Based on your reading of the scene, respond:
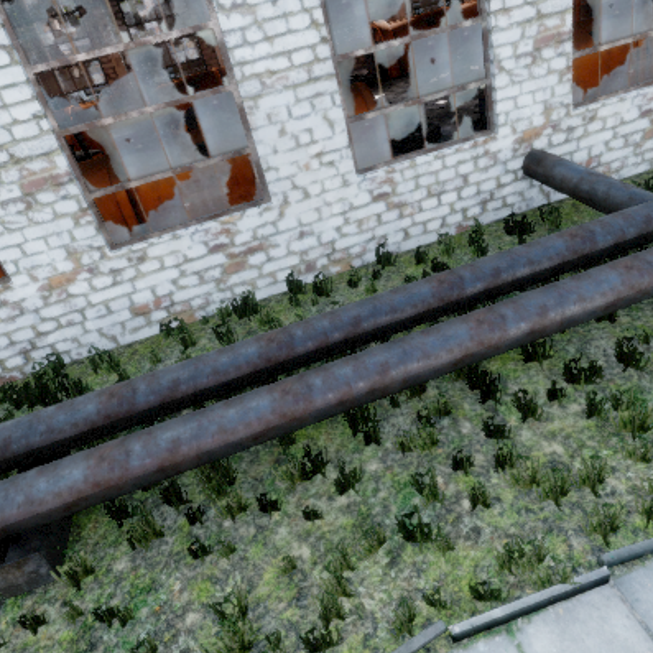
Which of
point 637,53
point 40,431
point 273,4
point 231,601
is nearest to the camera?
point 231,601

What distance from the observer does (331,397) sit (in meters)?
5.98

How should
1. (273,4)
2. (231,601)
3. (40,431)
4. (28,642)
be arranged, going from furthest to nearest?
1. (273,4)
2. (40,431)
3. (28,642)
4. (231,601)

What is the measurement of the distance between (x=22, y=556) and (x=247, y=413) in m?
2.80

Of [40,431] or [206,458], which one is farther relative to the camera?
[40,431]

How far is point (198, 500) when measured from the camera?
6.76 meters

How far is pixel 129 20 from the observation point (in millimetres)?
37610

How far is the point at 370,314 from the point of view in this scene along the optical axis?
271 inches

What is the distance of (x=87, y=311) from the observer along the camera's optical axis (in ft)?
31.0

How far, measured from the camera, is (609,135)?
1017 cm

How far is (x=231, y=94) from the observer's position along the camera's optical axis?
20.5 m

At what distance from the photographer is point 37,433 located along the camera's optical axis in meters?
6.54

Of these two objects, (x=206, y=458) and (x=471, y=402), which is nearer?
(x=206, y=458)

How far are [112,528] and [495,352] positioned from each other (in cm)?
502

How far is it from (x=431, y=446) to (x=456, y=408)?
0.70 metres

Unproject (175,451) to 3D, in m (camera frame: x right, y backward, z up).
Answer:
(-1.59, -5.83, -1.27)

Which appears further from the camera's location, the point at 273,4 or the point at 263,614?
the point at 273,4

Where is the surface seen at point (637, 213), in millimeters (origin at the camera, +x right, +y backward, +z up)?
(4437, -7259, 1642)

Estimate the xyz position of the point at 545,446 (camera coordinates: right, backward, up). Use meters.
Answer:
(2.50, -6.21, -1.32)

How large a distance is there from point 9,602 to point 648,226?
917 cm

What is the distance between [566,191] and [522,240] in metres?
1.15

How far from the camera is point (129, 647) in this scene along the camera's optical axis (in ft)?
18.3

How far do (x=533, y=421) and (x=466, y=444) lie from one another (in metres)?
0.87
